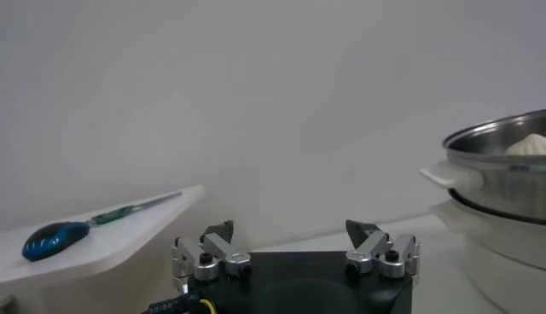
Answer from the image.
Q1. How far from the camera would you say the mouse located at (50, 240) is? Use cm.
A1. The mouse located at (50, 240) sits 38.5 centimetres from the camera.

Q2. what is distance of the spot at pixel (291, 237) to the camera
Use cm.
A2. In camera coordinates, the spot at pixel (291, 237) has a depth of 71.3 centimetres.

Q3. The spot at pixel (116, 56) and the steamer located at (499, 161): which of them is farther from the lens?
A3. Ranking the spot at pixel (116, 56) and the steamer located at (499, 161) by depth, the farther comes out as the spot at pixel (116, 56).

